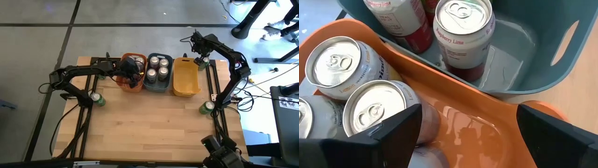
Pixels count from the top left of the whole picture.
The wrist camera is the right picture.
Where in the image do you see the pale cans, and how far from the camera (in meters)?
(375, 109), 0.121 meters

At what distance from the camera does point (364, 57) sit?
148 mm

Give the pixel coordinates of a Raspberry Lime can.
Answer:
(464, 36)

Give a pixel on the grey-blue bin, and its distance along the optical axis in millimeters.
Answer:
[544,55], 206 millimeters

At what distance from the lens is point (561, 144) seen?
0.065m

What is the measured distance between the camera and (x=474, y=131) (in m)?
0.227

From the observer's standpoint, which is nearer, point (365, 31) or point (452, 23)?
point (452, 23)

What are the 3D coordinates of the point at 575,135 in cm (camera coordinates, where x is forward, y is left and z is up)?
(6.2, -5.3, -2.1)

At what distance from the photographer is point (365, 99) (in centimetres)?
13.1

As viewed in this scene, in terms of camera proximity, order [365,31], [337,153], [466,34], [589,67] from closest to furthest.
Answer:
[337,153], [466,34], [365,31], [589,67]

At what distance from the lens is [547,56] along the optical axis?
0.193 meters

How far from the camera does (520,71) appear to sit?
0.806ft

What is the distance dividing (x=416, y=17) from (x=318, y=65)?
0.403 ft

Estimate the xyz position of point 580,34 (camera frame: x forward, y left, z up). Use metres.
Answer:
(0.138, -0.121, 0.046)

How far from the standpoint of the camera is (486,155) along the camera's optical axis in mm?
216

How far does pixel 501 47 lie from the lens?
0.262m

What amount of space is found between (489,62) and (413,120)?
0.650 ft

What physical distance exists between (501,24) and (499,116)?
0.568ft

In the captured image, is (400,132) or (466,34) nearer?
(400,132)

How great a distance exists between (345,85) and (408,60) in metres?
0.074
